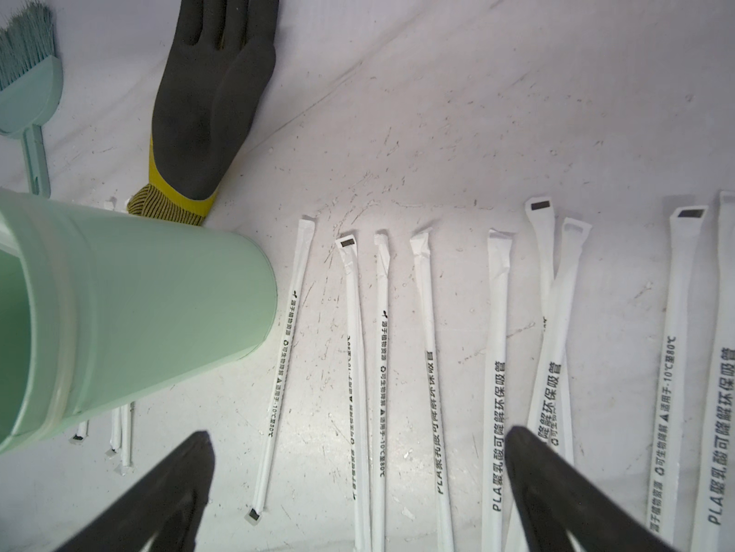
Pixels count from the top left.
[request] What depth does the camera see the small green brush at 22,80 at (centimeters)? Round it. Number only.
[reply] 32
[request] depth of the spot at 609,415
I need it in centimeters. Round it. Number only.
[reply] 20
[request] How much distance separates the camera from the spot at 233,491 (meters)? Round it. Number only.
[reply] 0.26
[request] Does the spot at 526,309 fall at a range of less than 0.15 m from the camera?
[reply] no
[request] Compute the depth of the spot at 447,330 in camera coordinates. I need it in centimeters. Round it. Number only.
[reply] 22
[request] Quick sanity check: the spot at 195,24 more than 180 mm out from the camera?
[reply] yes
